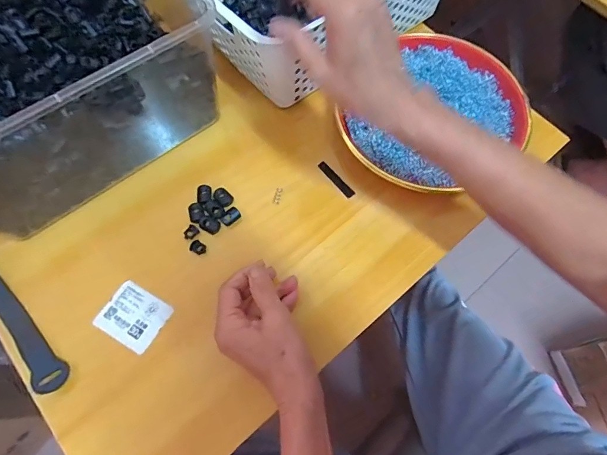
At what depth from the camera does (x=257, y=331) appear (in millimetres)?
315

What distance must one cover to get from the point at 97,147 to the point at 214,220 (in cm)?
12.4

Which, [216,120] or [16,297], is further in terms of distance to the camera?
[216,120]

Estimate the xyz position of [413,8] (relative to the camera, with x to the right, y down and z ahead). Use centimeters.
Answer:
(13.5, -26.8, 47.6)

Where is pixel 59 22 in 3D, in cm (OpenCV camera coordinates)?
(-27.1, -23.0, 47.0)

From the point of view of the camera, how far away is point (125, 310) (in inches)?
15.53

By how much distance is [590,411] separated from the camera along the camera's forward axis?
2.376 ft

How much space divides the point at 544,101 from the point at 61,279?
1.01m

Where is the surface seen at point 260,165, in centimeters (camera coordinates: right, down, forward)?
(-4.7, -6.9, 44.9)

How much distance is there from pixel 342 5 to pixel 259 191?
0.727ft

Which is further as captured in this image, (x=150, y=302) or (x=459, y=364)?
(x=459, y=364)

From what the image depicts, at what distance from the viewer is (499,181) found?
27.3 centimetres

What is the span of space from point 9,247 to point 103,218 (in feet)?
0.30

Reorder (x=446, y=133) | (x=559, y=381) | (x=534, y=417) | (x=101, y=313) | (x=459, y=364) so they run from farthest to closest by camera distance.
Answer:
(x=559, y=381) → (x=459, y=364) → (x=534, y=417) → (x=101, y=313) → (x=446, y=133)

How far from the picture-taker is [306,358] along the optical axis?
0.31 meters

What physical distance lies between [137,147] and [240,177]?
0.339ft

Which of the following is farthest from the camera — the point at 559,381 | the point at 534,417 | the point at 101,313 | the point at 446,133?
the point at 559,381

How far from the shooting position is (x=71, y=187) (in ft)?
1.26

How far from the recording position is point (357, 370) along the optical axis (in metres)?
0.85

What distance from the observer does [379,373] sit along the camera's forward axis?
82.7 centimetres

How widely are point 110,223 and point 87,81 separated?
0.511ft

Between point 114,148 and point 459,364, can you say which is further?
point 459,364

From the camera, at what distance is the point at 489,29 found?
803mm
